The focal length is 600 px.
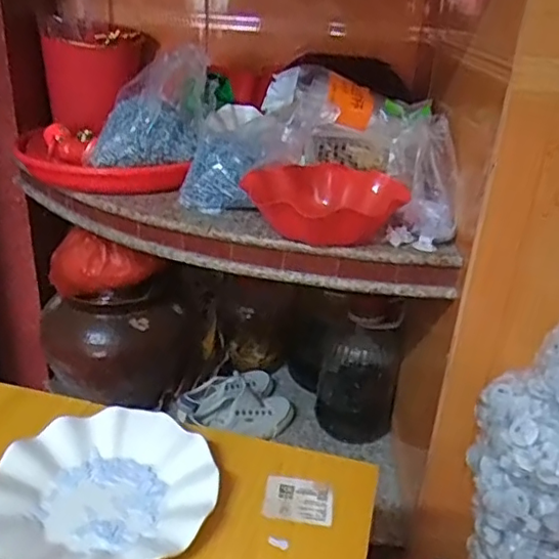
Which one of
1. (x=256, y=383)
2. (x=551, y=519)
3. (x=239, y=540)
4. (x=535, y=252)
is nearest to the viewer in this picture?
(x=239, y=540)

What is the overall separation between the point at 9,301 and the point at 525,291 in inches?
40.49

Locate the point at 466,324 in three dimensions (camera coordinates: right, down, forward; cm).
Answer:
(27.9, 6.6, 90.1)

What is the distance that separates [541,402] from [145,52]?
0.955m

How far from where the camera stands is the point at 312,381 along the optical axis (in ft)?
4.628

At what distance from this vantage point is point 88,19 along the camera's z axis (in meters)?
1.253

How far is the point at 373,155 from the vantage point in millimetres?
980

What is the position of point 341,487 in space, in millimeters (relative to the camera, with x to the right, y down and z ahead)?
(55, 186, 540)

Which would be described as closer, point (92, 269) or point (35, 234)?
point (92, 269)

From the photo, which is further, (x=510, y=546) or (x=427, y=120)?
(x=427, y=120)

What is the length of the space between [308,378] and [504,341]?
0.589 metres

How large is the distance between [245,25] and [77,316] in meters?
0.715

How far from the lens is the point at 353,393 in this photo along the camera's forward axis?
120.9cm

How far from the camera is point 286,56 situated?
1558mm

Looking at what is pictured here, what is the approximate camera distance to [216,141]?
940mm

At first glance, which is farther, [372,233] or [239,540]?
[372,233]

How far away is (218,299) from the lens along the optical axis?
143.4 cm

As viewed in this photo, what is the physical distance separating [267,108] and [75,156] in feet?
1.073

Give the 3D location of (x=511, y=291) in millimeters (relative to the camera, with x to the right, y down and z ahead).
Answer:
(337, 17, 877)

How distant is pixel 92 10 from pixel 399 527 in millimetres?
1181

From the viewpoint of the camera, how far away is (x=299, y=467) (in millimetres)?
562

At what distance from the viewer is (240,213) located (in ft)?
3.009

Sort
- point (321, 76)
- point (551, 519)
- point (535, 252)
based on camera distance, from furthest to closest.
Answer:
point (321, 76), point (535, 252), point (551, 519)
